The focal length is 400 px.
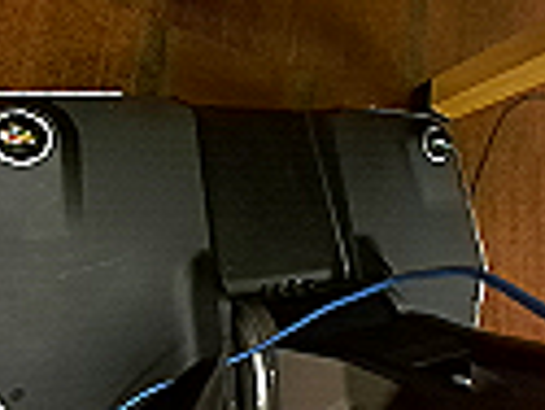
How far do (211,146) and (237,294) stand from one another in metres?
0.187

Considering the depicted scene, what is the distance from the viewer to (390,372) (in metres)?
0.237

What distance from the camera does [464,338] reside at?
308mm

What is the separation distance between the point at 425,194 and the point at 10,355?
0.524 meters

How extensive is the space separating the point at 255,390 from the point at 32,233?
0.249 m

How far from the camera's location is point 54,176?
1.279 feet

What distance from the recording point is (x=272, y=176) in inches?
20.36

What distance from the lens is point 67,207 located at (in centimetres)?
39.0

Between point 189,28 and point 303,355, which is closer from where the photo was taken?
point 303,355

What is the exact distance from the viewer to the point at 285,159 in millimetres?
534

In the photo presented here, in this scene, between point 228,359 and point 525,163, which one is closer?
point 228,359

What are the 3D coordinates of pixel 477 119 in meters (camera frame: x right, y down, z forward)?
(0.568, -0.236, 1.081)

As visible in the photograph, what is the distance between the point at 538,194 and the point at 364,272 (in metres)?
0.939

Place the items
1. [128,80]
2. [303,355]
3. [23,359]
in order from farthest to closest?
[128,80]
[23,359]
[303,355]

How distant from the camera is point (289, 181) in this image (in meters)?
0.525

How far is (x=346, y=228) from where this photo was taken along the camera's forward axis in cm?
51.3

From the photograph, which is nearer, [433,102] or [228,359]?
[228,359]

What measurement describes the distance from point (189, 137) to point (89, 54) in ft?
1.150

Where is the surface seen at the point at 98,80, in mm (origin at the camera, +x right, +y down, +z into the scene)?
(-291, -208, 669)

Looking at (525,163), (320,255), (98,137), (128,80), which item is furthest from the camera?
(525,163)

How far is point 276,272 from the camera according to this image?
473mm

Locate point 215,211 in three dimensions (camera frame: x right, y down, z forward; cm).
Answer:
(-6.7, 0.8, 47.4)

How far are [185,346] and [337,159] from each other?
298 mm
